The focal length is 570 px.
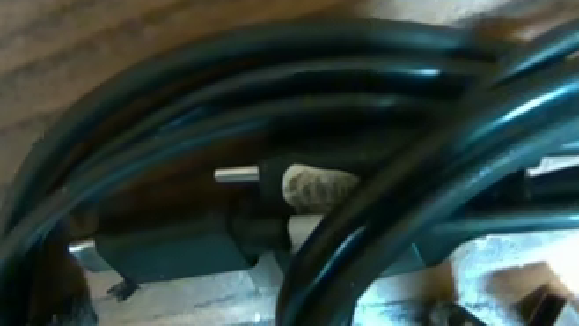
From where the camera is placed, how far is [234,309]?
0.317 feet

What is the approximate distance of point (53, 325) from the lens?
8.0cm

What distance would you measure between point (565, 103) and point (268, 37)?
38 mm

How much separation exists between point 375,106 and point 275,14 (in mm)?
18

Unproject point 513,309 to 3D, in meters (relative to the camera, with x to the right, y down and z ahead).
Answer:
(0.037, 0.024, 0.098)

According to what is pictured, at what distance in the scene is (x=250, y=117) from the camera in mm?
76

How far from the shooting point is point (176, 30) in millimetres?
76

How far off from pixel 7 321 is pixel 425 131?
0.072 metres

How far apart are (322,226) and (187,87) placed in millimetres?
26

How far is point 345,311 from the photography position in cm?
8.1

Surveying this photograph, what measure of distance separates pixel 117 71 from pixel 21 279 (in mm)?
38

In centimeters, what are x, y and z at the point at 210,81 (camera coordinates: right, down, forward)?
(-1.1, -1.1, 7.7)

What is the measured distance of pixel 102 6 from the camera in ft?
0.242

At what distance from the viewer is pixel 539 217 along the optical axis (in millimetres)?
80

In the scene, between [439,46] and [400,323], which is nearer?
[439,46]

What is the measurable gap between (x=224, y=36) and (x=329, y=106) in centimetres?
1.7

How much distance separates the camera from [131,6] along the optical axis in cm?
7.4

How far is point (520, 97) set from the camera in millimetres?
71

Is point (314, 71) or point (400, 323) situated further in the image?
point (400, 323)

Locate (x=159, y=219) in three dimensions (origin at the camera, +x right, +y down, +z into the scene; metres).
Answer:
(-0.019, 0.008, 0.083)
